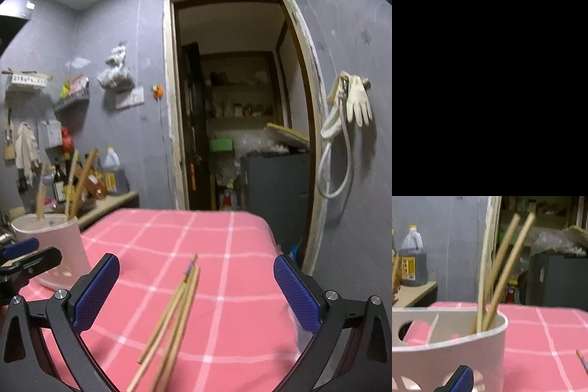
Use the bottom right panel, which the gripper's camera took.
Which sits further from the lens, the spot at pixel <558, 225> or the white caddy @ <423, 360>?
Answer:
The spot at pixel <558, 225>.
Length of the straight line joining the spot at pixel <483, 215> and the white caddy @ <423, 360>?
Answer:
About 754 mm.
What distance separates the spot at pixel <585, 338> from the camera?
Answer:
About 356 mm.
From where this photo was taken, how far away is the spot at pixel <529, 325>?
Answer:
About 409 mm.
